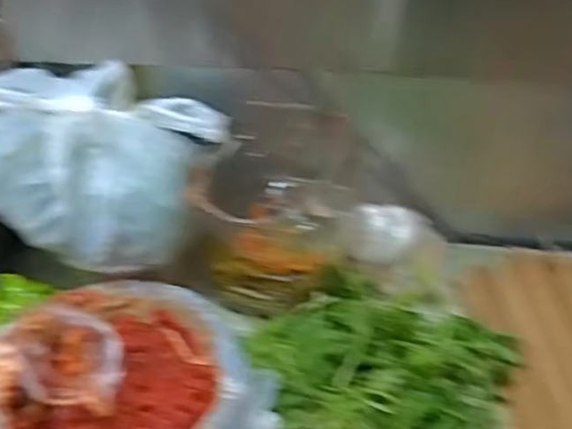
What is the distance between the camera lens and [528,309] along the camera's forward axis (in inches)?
25.77

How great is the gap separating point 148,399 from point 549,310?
386mm

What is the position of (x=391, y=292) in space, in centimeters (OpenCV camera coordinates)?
(9.7, 7.6, 63.0)

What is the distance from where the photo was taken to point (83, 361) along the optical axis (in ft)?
1.814

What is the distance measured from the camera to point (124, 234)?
0.547 m

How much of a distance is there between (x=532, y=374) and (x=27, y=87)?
53.0cm

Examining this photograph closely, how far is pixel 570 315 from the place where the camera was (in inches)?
25.33

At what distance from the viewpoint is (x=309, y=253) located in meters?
0.627

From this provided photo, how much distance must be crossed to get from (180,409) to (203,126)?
253 millimetres

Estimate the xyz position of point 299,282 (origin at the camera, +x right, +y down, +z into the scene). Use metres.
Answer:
(0.010, 0.066, 0.609)

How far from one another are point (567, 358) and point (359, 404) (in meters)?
0.196

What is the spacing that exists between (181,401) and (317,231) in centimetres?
20.6

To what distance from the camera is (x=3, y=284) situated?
0.608 meters

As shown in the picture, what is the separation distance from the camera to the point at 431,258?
678 mm

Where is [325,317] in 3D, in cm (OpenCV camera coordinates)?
(3.3, 9.7, 60.6)

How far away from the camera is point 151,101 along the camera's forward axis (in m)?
0.608

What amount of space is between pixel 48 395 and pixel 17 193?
18.0 cm

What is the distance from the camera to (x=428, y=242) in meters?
0.667
